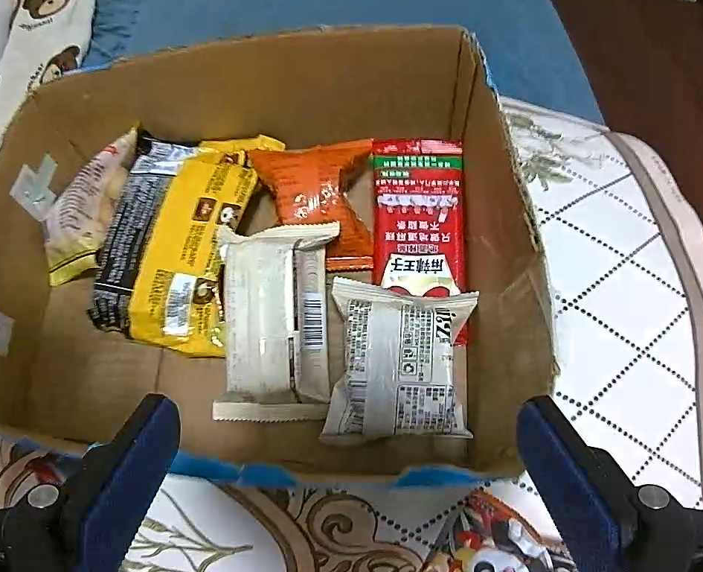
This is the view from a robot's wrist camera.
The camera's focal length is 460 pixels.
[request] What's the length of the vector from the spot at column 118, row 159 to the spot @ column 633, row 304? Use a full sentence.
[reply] The Euclidean distance from the spot at column 118, row 159 to the spot @ column 633, row 304 measures 0.381 m.
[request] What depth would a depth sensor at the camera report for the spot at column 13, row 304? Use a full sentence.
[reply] From the viewpoint of this photo, the spot at column 13, row 304 is 0.274 m away.
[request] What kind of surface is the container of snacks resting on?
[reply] A patterned white cloth
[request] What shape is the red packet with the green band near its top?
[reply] It is a long, flat rectangle.
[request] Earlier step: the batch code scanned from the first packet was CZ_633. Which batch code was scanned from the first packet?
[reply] The batch code scanned from the first packet was CZ_633.
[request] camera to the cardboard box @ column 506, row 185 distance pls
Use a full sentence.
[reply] The camera is separated from the cardboard box @ column 506, row 185 by 0.212 m.
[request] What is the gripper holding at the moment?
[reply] Nothing
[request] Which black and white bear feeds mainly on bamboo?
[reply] The giant panda
